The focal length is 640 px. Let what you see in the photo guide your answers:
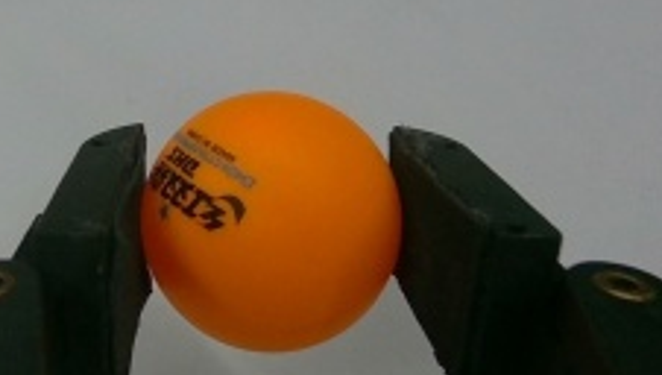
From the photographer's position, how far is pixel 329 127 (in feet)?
0.299

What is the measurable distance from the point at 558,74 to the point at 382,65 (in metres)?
0.057

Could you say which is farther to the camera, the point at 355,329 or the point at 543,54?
the point at 543,54

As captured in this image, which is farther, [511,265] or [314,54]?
[314,54]

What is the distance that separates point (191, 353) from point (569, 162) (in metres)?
0.123

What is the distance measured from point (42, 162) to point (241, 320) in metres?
0.114

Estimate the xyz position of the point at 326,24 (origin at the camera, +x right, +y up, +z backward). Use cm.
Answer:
(-0.2, 5.5, -21.6)

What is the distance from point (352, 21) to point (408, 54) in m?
0.022

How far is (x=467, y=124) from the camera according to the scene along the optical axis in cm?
20.3

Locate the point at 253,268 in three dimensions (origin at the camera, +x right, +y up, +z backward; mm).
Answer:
(-10, -10, -82)

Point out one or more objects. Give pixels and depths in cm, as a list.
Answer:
- orange ping-pong ball [270, 221]: 8.2 cm

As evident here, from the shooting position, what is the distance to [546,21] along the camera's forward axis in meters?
0.232

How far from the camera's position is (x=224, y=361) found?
0.154 metres

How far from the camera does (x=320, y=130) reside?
9.0 cm

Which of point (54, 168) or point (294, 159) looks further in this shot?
point (54, 168)

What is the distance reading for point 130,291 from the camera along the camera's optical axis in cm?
8.2

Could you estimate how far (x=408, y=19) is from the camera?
223mm

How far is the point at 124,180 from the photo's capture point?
8.4 cm
